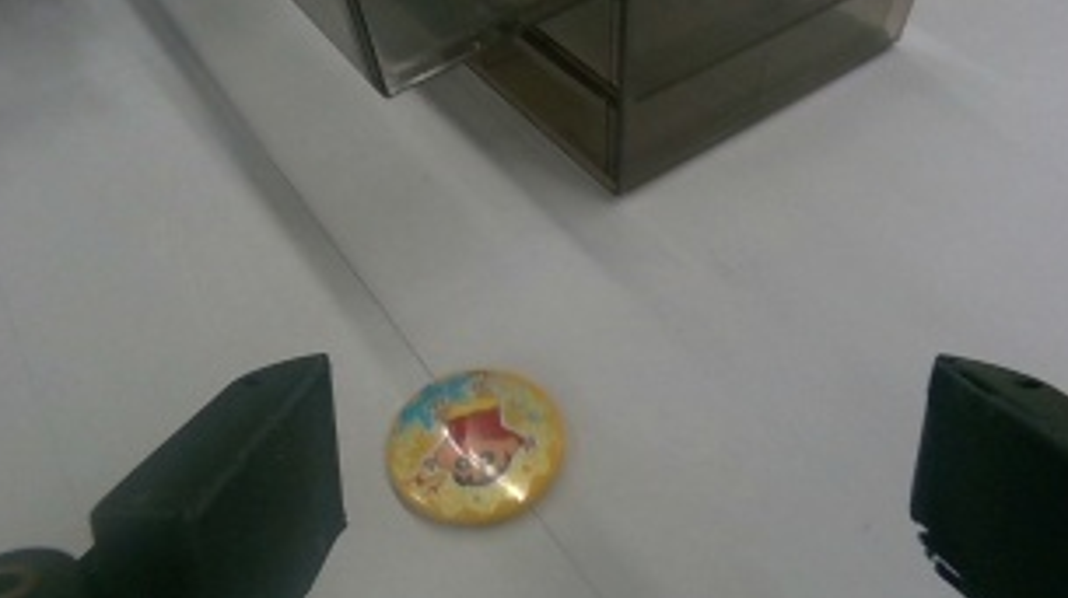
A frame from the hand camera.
> Does the round badge stretch wider than 19 millimetres?
yes
> From the camera, how far is the round badge (millimetres)? Just the number.
186
